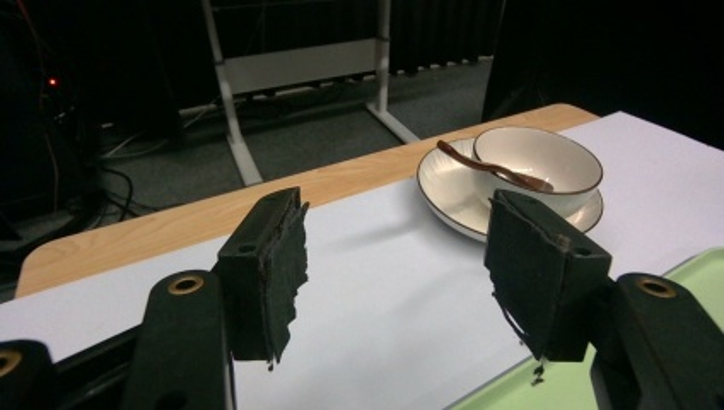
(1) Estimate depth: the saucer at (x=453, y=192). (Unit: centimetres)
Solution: 40
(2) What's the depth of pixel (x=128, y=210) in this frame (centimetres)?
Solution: 137
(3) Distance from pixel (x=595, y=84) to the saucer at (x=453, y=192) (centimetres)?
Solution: 108
